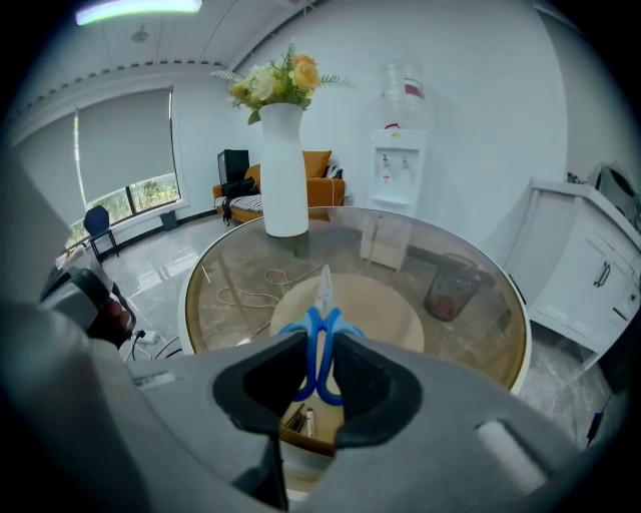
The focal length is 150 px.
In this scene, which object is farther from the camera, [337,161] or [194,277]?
[337,161]

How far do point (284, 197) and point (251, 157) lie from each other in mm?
2555

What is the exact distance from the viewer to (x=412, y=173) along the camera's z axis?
69.0 centimetres

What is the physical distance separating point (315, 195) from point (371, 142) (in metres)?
0.627

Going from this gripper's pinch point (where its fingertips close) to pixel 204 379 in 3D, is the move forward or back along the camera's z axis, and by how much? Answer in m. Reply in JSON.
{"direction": "back", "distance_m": 0.064}

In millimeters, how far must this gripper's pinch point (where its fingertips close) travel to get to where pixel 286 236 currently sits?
224

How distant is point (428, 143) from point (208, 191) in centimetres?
333.4

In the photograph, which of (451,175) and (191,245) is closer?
(451,175)

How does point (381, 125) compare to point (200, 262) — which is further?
point (381, 125)

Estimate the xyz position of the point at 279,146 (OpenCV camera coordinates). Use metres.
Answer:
(-0.072, -0.188, 0.218)

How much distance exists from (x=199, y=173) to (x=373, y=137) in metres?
3.011

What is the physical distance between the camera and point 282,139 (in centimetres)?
21.4

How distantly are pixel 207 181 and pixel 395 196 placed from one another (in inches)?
124.25

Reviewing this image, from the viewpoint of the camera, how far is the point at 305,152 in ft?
4.336

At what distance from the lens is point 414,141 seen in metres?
0.599

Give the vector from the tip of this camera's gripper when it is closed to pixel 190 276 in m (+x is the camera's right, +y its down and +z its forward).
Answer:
(-0.182, -0.026, 0.070)

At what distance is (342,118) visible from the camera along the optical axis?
1028mm

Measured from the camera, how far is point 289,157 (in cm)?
23.1

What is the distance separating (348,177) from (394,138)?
628 millimetres

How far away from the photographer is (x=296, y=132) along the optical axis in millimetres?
219

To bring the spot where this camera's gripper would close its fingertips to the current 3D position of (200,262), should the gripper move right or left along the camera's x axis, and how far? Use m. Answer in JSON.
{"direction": "left", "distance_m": 0.194}

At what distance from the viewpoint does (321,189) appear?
1.086m

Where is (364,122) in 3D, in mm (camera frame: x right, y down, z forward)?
(335, -1075, 943)

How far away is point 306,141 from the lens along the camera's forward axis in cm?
134.3

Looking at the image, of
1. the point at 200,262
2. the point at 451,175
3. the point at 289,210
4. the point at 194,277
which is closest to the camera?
the point at 194,277

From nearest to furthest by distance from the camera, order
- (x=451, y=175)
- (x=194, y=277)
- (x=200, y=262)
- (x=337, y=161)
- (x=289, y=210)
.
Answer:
1. (x=194, y=277)
2. (x=200, y=262)
3. (x=289, y=210)
4. (x=451, y=175)
5. (x=337, y=161)

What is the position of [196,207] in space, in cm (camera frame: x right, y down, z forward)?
(-238.1, -94.1, 230.8)
